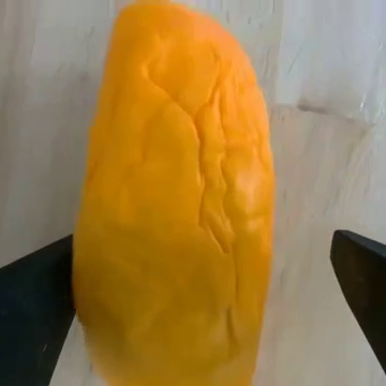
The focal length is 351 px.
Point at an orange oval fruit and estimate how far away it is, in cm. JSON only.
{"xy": [178, 193], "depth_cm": 7.6}
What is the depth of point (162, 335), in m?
0.079
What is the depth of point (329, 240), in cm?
13.3
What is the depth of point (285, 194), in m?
0.132
